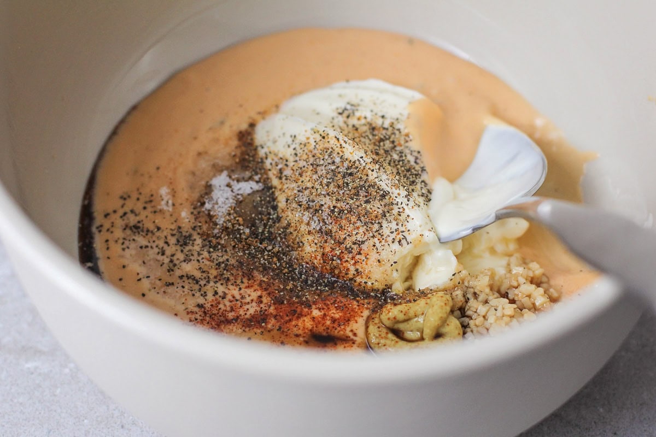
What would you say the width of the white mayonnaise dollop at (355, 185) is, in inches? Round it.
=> 2
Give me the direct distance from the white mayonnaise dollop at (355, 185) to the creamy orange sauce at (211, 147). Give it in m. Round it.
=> 0.06
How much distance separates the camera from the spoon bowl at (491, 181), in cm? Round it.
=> 33
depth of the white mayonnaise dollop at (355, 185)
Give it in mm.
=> 318
